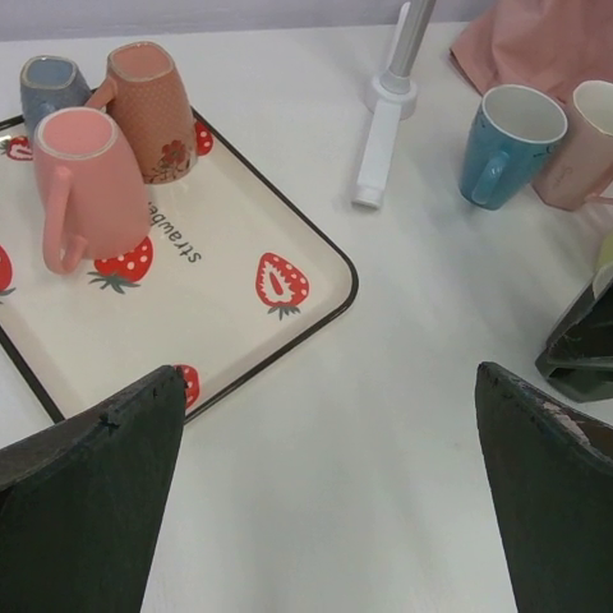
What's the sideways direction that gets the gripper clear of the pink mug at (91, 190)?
Right

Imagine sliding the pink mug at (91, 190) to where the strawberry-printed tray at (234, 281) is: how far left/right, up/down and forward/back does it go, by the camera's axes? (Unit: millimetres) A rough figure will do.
95 mm to the right; 64 mm down; 67 mm forward

